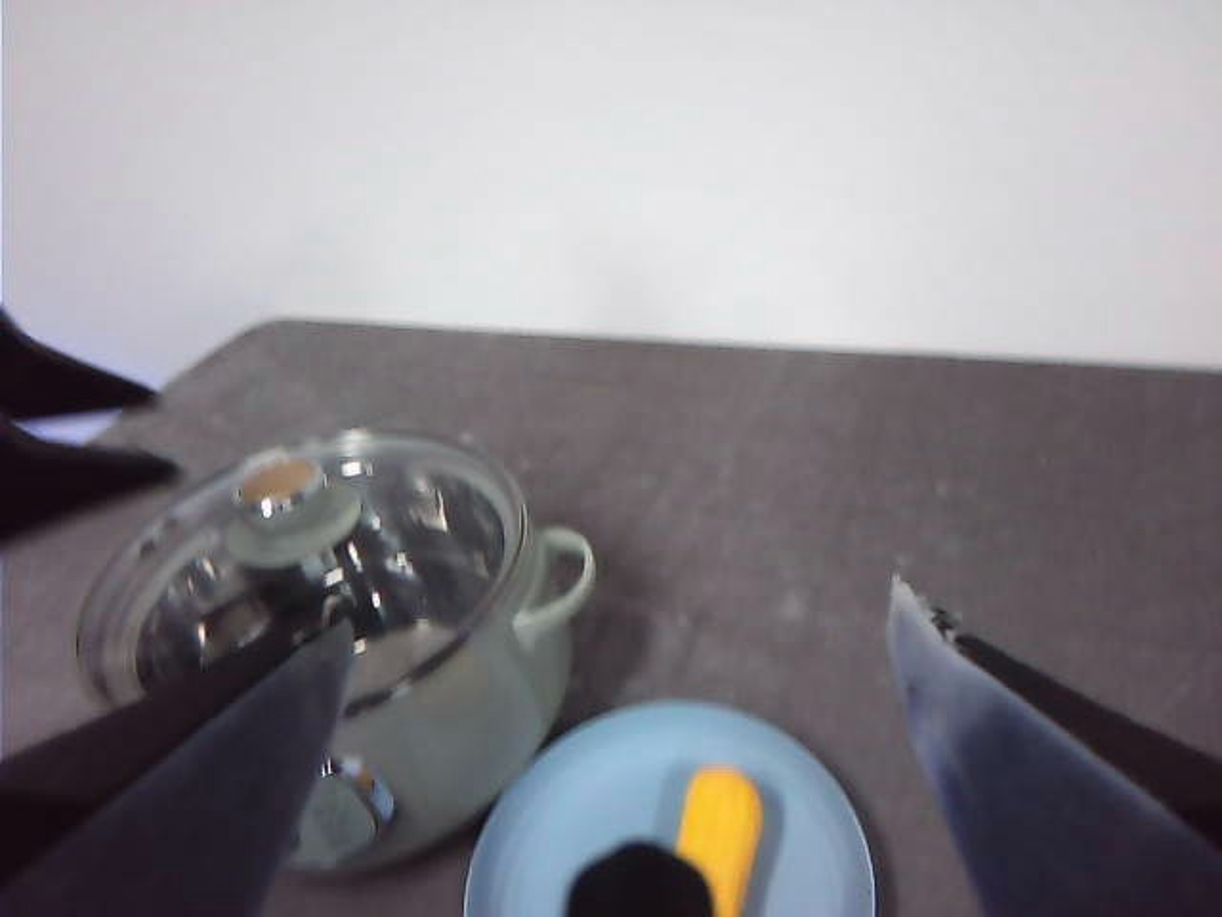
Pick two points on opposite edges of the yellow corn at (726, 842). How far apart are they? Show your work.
True size ≈ 3.7 cm
Endpoints: (680, 833), (755, 848)
Size in pixels = √((755 − 680)² + (848 − 833)²) = 76 px
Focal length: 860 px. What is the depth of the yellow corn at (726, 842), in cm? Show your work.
Depth = focal length × true size / size in pixels = 860 × 3.7 / 76 = 41.9 cm
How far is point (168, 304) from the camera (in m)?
1.121
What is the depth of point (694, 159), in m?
0.752
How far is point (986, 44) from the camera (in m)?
0.618
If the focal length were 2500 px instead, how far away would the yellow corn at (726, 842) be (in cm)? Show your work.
Depth = focal length × true size / size in pixels = 2500 × 3.7 / 76 = 121.7 cm
